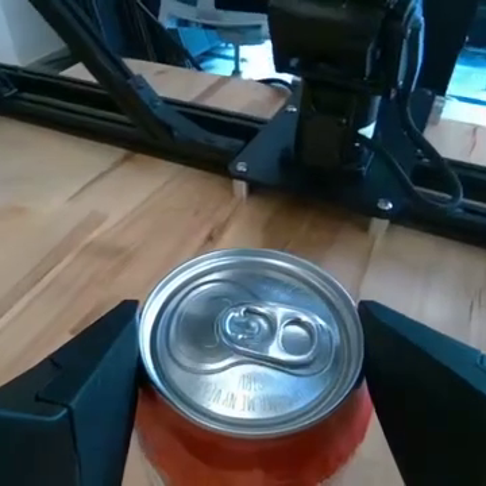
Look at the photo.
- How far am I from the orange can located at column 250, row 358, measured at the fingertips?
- 1.7 cm
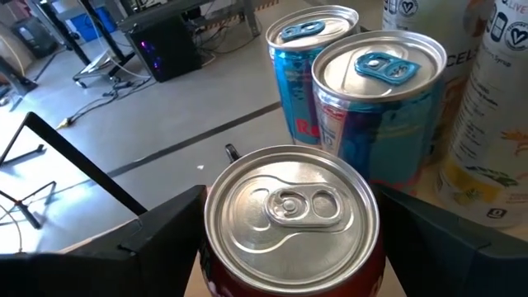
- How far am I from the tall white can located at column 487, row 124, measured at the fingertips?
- 10.6 cm
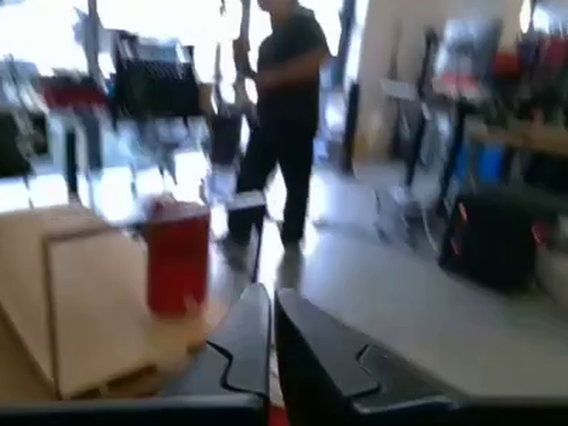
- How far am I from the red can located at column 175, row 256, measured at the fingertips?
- 33.2 cm
